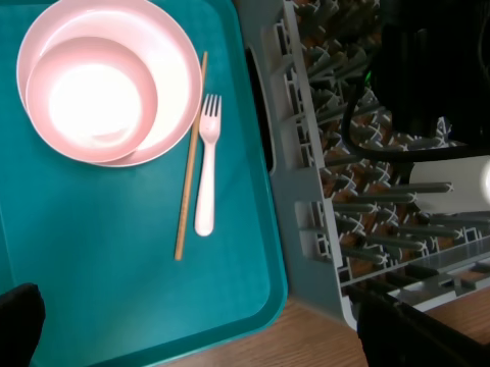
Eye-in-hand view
Is the teal tray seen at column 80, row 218 less than 8in from where the fingers end? Answer yes or no.

no

In the left-right direction, how far is the white fork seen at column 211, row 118 from the fingers? Use inches.

Best guess: 0.4in to the right.

Shift needed to aim at the wooden chopstick, excluding any forward motion? Use inches.

Jog 0.1in to the right and 1.2in up.

